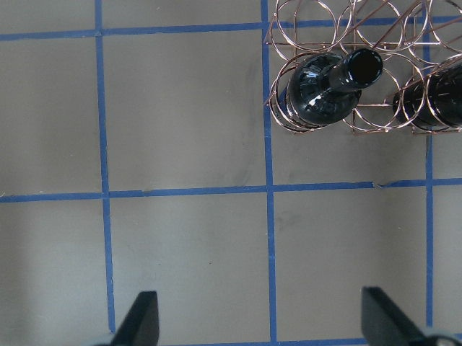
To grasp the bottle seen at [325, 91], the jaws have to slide right.
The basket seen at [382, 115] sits 490 millimeters from the camera.
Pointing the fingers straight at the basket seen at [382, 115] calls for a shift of 207 millimeters right and 112 millimeters up.
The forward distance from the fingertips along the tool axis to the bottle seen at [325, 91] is 154 millimeters.
